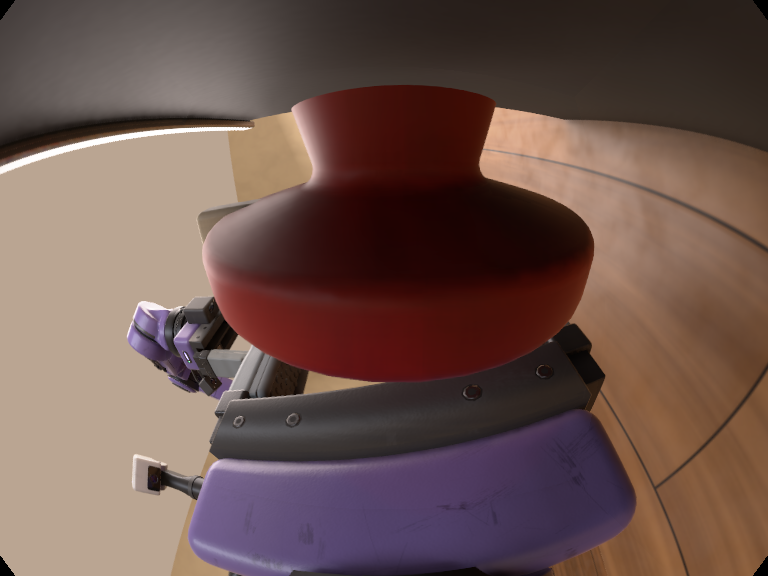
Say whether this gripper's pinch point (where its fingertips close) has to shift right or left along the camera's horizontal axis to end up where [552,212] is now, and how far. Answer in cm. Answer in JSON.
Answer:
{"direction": "right", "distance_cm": 2.6}

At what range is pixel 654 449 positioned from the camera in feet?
0.295

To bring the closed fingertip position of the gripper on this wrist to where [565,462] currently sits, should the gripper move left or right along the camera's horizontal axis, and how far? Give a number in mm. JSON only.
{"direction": "right", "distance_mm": 29}

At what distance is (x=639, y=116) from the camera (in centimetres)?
8.0

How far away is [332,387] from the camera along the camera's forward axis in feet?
9.218

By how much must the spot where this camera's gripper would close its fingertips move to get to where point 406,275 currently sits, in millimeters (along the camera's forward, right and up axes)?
(-127, -1, 2)

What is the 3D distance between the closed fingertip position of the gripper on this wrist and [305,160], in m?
3.141

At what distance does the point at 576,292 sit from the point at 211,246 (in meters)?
0.054

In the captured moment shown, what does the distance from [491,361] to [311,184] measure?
43mm

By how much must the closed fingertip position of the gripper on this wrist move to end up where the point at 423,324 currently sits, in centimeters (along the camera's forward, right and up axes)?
(-12.8, 0.0, -0.2)

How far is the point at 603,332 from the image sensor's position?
15.6 centimetres

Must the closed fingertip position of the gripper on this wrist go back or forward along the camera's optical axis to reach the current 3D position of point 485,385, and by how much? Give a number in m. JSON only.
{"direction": "back", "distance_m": 0.096}

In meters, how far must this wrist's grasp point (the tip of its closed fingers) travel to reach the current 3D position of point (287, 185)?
3.230

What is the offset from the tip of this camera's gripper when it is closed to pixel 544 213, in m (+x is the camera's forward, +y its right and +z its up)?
(-0.113, 0.023, 0.014)

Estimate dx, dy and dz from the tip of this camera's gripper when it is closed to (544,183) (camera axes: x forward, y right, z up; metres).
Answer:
(0.069, 0.147, 0.099)

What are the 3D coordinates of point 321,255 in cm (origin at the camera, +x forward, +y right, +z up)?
(3.0, -0.7, 0.4)

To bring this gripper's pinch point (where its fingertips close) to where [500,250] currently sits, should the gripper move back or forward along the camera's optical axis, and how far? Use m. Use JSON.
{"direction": "back", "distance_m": 0.124}

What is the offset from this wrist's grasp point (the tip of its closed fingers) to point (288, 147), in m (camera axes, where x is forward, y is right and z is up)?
(2.581, -1.060, 1.556)

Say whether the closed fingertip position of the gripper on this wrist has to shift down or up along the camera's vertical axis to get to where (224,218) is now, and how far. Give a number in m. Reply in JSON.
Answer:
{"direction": "up", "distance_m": 0.016}

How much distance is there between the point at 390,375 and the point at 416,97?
3.7cm
